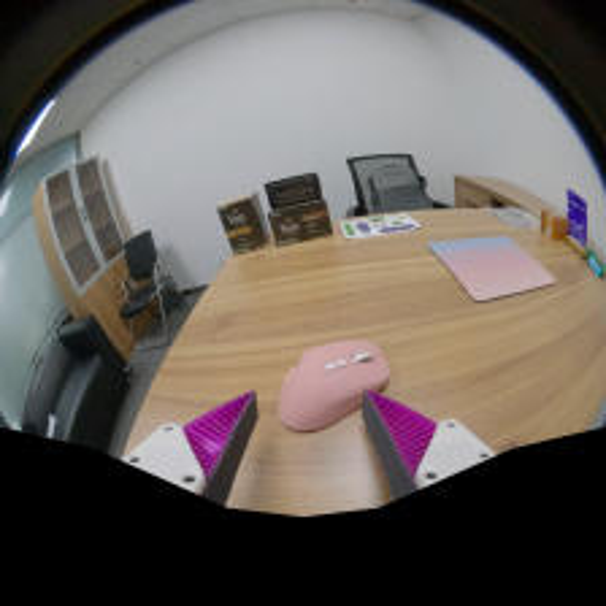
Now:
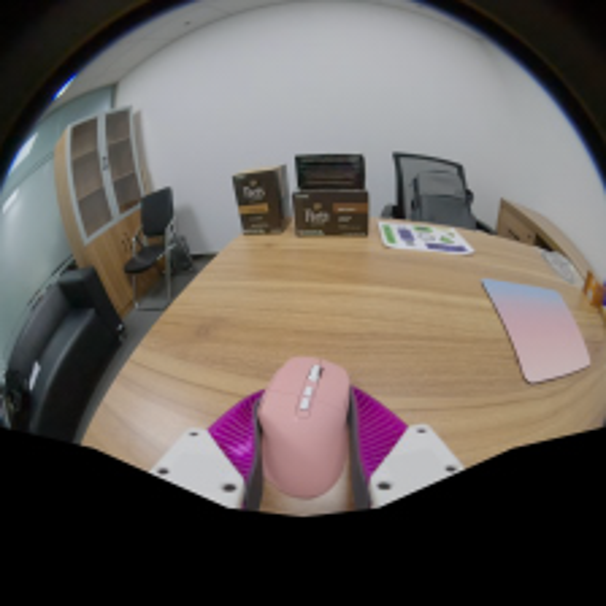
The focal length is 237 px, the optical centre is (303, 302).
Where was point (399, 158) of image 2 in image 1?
[352, 163]
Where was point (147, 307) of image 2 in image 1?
[148, 347]
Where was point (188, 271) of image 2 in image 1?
[180, 307]
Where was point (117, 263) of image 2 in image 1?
[112, 310]
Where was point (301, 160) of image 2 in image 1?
[269, 187]
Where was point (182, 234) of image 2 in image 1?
[168, 273]
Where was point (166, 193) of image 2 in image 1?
[146, 236]
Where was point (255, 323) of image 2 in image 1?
[262, 307]
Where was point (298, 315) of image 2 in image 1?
[291, 295]
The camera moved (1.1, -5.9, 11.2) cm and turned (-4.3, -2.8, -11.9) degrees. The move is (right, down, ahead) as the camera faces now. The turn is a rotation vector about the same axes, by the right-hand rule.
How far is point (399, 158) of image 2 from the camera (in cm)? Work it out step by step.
Match in image 1: (352, 163)
Lens distortion: too large to triangulate
Estimated depth ≈ 100.1 cm
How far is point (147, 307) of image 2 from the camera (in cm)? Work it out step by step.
Match in image 1: (148, 347)
Lens distortion: too large to triangulate
Estimated depth ≈ 166.7 cm
